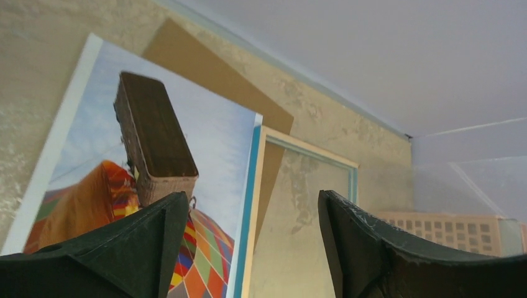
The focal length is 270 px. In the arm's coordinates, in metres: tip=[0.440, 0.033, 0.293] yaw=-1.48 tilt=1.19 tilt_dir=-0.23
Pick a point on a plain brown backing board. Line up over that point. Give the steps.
Plain brown backing board: pixel (174, 51)
Spot straight below the gripper: (132, 208)
Gap right in the image ≈ 0.030 m
Gap up in the image ≈ 0.244 m
Image right, in the arm's axes = (cos(yaw), sin(yaw)) = (cos(-1.48), sin(-1.48)) = (0.091, -0.996)
Image up, in the arm's axes = (-sin(yaw), cos(yaw)) = (0.996, 0.091)
Move = gap right × image right + gap up × image up = 0.030 × (0.091, -0.996) + 0.244 × (0.996, 0.091) = (0.246, -0.008) m
Goal = tip + move = (0.440, 0.033) + (0.246, -0.008) = (0.686, 0.025) m
Length of the move = √(0.246² + (-0.008)²) = 0.246 m
Lined up to begin with (within 0.02 m)? 0.246 ≥ 0.02, so no
